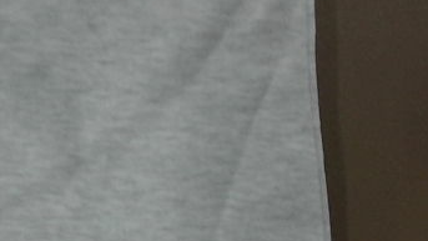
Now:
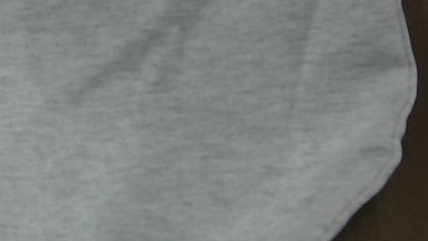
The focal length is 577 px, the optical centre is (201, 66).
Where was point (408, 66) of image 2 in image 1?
[323, 225]
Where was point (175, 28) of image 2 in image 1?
[103, 156]
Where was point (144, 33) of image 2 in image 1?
[71, 158]
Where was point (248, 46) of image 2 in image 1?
[173, 185]
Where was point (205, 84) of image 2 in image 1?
[126, 216]
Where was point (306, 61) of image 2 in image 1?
[226, 206]
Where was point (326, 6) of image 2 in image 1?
[250, 155]
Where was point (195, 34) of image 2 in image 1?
[122, 165]
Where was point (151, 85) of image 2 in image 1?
[73, 211]
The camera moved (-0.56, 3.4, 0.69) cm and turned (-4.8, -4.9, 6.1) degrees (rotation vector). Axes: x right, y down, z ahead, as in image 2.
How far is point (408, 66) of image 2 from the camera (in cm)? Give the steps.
Match in image 1: (323, 225)
Lens distortion: small
Corrected for the turn = (323, 225) rotated by (4.8, 4.9, -6.1) degrees = (387, 161)
Shift in y = 161 - 66 = 95 px
Pixels from centre = 161 - 66 = 95 px
Depth = (focal length * move down - pixels from centre * move ahead) / shift = (577 * 3.4 - 95 * 0.69) / 95 = (1961.8 - 65.55) / 95 = 1896.25 / 95 = 20.0 cm
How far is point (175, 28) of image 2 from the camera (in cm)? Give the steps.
Match in image 1: (103, 156)
Lens distortion: small
Corrected for the turn = (103, 156) rotated by (4.8, 4.9, -6.1) degrees = (161, 113)
Shift in y = 113 - 28 = 85 px
Pixels from centre = 113 - 66 = 47 px
Depth = (focal length * move down - pixels from centre * move ahead) / shift = (577 * 3.4 - 47 * 0.69) / 85 = (1961.8 - 32.43) / 85 = 1929.37 / 85 = 22.7 cm
